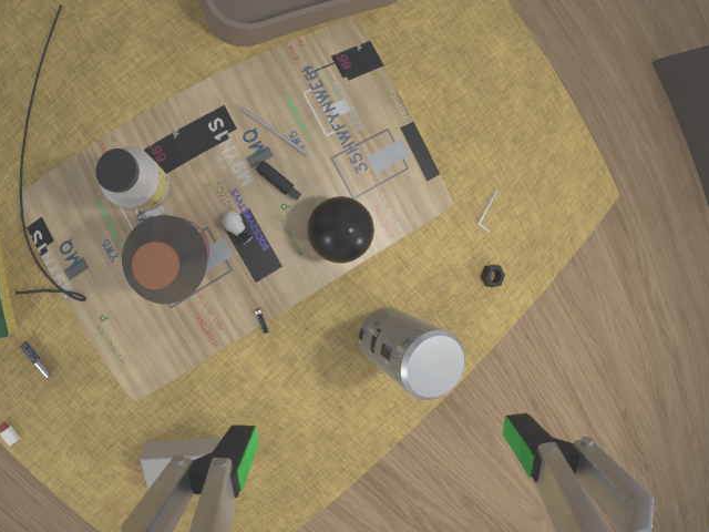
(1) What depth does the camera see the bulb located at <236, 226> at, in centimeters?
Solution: Depth: 40.7 centimeters.
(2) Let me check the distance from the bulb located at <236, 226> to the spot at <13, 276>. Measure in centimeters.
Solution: approx 25.0 centimeters
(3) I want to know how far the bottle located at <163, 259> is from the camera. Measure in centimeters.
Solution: It's 25.3 centimeters away.
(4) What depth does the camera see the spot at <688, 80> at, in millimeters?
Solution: Estimated at 1392 millimeters.
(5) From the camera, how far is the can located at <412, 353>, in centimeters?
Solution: The depth is 36.2 centimeters.
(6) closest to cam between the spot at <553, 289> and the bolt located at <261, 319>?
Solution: It looks like the bolt located at <261, 319> is nearer.
